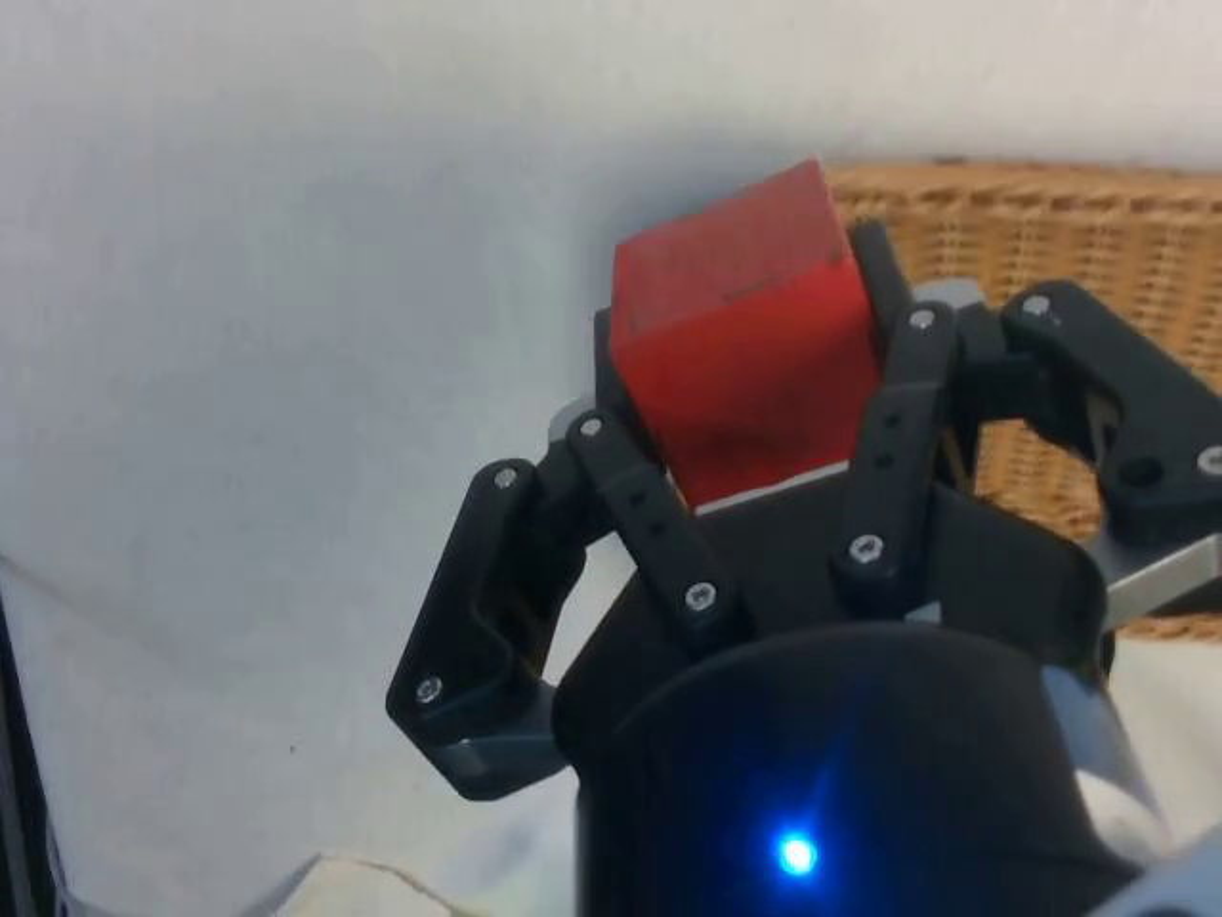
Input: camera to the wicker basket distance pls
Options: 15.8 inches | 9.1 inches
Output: 15.8 inches
